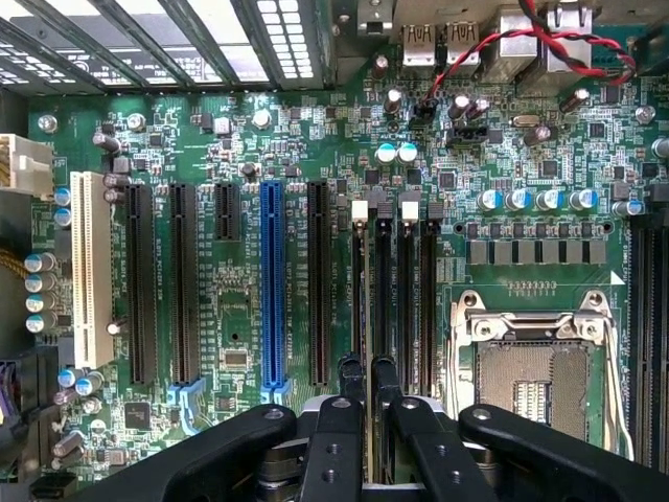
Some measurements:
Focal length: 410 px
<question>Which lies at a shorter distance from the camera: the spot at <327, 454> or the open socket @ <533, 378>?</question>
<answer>spot at <327, 454></answer>
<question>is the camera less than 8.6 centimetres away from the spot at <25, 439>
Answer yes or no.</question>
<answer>No.</answer>
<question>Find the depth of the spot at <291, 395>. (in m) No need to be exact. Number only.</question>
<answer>0.19</answer>
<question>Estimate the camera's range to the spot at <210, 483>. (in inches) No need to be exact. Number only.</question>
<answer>3</answer>
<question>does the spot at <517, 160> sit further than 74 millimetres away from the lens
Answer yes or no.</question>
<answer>Yes.</answer>
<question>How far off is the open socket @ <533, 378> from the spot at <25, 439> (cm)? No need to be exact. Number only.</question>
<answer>20</answer>
